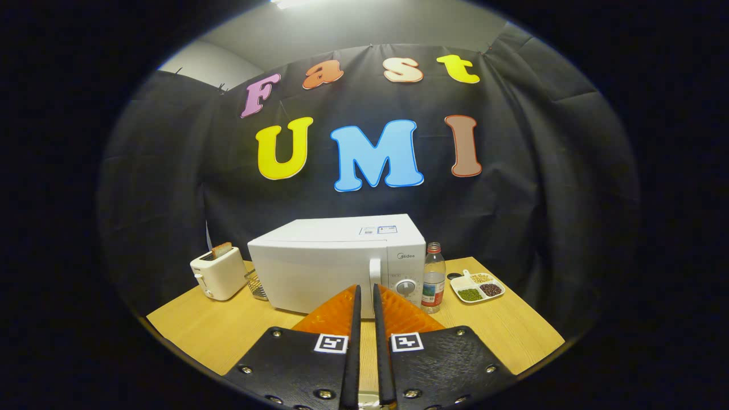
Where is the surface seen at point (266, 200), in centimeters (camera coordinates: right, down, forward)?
(-47.3, -6.5, 76.7)

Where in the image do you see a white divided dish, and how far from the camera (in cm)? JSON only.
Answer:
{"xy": [477, 286], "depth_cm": 43.9}

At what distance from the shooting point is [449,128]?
62.2 cm

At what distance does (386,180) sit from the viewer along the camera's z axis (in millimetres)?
684

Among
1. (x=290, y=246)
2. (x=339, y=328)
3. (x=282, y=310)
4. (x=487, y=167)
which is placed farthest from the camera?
(x=487, y=167)

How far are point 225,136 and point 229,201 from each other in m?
0.465

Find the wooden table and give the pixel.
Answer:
[216, 330]

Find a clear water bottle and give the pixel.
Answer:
[433,278]

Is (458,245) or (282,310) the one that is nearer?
(282,310)

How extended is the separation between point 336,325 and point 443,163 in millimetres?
696

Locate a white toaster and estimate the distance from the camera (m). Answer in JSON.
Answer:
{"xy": [218, 273], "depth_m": 0.409}

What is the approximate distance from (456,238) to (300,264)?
1.902 feet

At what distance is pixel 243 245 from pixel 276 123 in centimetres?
72.8

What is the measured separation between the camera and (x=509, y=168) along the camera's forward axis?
22.95 inches

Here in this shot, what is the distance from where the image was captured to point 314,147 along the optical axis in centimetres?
71.5

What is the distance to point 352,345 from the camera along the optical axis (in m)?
0.064

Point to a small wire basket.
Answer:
(257, 285)

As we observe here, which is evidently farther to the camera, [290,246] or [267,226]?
[267,226]

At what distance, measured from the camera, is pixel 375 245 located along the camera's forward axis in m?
0.328

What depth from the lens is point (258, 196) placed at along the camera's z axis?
76.8 cm

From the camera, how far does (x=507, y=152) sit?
58.0 cm

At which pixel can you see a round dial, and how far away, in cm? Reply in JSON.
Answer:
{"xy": [406, 288], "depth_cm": 32.8}

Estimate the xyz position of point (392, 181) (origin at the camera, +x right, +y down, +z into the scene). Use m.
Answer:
(0.085, -0.132, 0.681)
